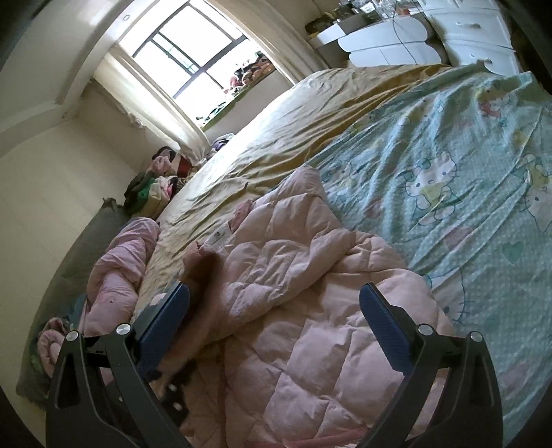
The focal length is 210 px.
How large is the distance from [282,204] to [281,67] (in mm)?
2401

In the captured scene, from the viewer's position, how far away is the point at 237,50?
2.253 meters

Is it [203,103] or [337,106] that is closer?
[337,106]

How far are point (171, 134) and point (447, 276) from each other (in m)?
2.704

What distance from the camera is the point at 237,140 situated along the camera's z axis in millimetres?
1244

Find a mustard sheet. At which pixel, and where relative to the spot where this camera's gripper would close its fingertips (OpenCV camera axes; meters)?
(304, 128), offset (0.091, -0.341, 0.477)

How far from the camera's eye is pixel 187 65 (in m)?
2.290

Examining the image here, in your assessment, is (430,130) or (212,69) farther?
(212,69)

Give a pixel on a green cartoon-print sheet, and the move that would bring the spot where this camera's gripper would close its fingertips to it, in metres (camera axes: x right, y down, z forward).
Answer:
[449,165], offset (0.230, -0.116, 0.072)

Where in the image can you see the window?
(193, 52)

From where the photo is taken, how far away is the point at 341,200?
1.046 ft

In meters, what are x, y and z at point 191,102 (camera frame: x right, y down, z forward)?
(-1.219, -1.828, 2.581)

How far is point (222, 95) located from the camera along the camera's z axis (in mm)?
2403

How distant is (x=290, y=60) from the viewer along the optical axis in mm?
1881

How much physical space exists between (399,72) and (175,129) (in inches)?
95.17

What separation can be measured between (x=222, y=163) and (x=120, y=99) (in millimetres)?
2139

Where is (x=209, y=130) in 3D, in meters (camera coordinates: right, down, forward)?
(-0.824, -1.217, 2.416)

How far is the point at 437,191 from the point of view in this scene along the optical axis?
0.656 feet

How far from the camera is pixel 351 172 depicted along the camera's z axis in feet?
1.118

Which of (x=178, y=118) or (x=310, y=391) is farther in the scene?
(x=178, y=118)
